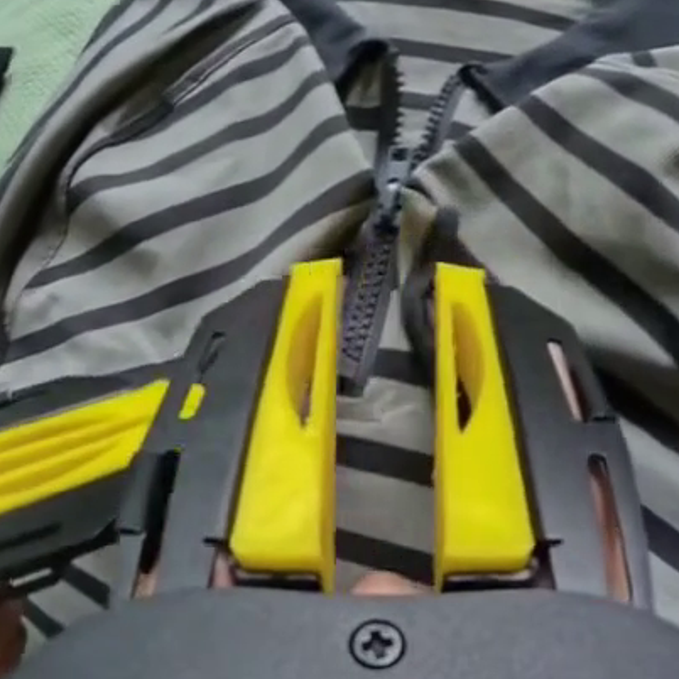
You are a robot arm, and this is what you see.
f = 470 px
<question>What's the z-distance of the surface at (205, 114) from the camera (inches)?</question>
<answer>~9.2 inches</answer>
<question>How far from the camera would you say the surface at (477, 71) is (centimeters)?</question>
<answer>~20.7 centimeters</answer>
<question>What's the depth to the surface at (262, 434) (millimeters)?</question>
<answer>~79 millimeters</answer>
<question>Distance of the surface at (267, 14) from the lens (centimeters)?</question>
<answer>~23.8 centimeters</answer>
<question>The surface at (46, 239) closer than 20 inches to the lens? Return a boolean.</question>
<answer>true</answer>
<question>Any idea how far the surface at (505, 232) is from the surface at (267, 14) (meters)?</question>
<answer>~0.197 meters</answer>
